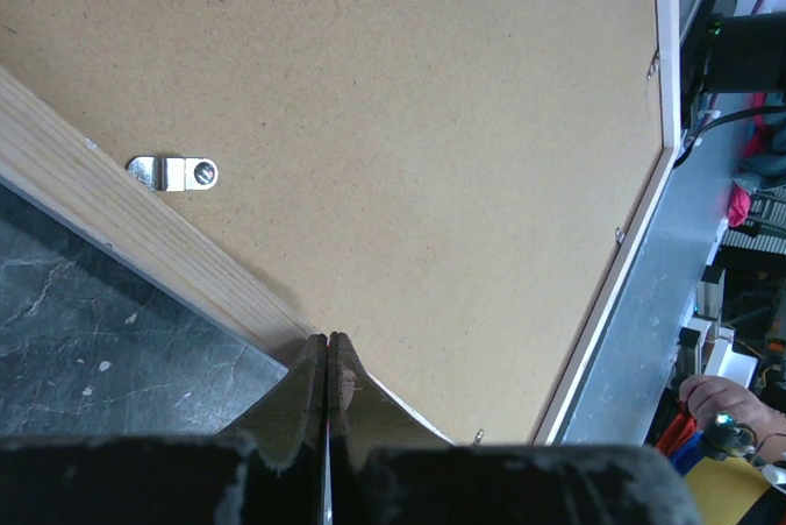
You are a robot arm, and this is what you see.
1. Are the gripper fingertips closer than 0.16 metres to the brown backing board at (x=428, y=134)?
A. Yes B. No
A
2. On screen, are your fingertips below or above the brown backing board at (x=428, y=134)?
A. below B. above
A
